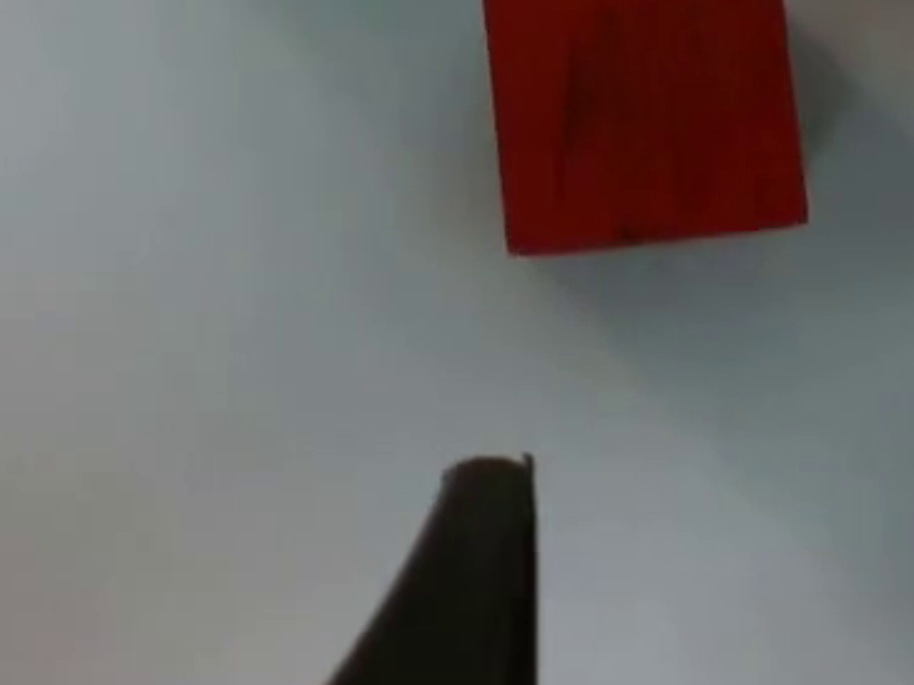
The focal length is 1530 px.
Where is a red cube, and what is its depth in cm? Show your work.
Location: (636, 53)
Opposite edges: (495, 107), (789, 74)
Apparent span = √((789 − 495)² + (107 − 74)²) = 296 px
Real span ≈ 4.7 cm
Distance from the camera = focal length × real span ÷ apparent span = 1530 × 4.7 ÷ 296 = 24.3 cm
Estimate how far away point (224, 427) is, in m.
0.292
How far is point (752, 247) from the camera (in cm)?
28.8
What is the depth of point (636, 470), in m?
0.286
